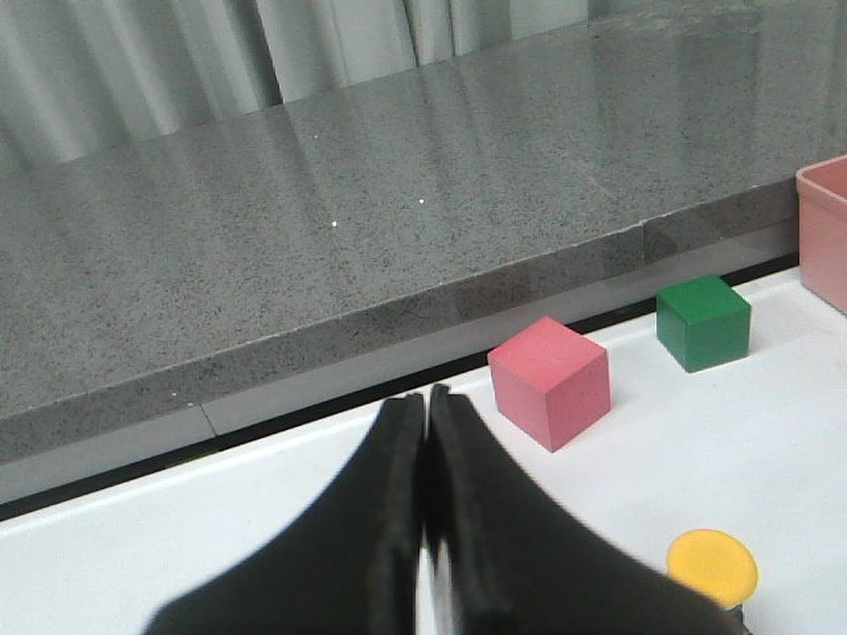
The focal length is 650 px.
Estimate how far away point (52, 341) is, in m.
0.529
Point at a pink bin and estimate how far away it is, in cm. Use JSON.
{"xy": [822, 181], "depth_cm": 50.1}
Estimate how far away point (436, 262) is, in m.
0.511
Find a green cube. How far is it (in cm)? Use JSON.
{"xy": [702, 316], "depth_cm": 46.7}
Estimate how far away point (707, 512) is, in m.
0.398
